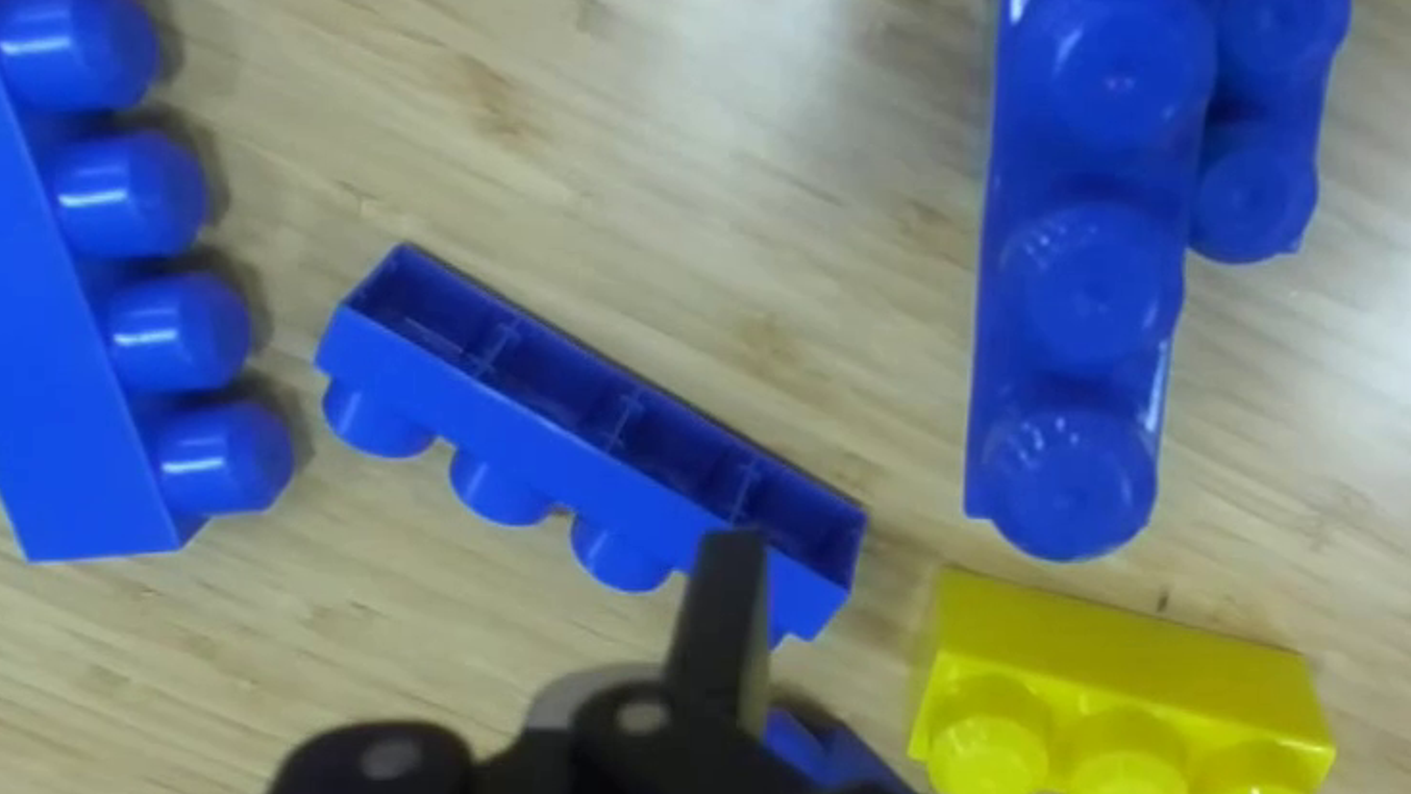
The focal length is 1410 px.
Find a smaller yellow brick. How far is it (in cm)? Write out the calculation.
Pixel: (1119, 702)
Edge pixels: (917, 677), (1326, 778)
Span in the image = sqrt((1326 - 917)^2 + (778 - 677)^2) = 421 px
Real span: about 9.6 cm
Distance = focal length * real span / span in the image = 1410 * 9.6 / 421 = 32.2 cm
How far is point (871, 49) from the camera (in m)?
0.298
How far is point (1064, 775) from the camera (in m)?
0.317
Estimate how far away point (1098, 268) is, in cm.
19.5
